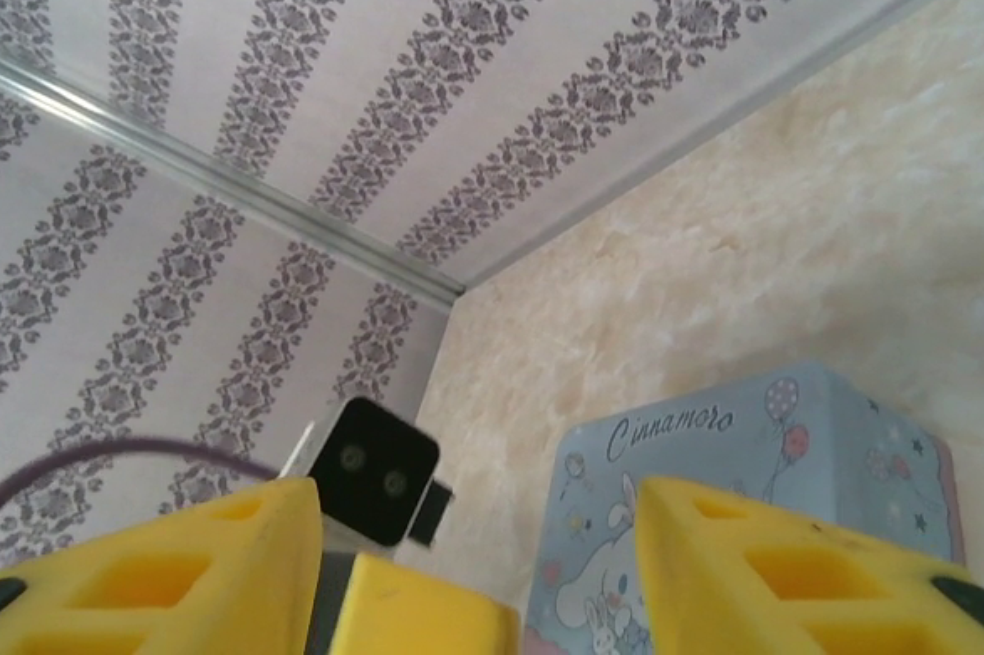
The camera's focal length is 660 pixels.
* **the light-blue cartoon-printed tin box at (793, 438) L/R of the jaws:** right
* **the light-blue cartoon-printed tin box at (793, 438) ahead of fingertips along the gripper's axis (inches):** 5
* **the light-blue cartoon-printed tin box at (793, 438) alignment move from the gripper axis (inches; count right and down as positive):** [5, 4]
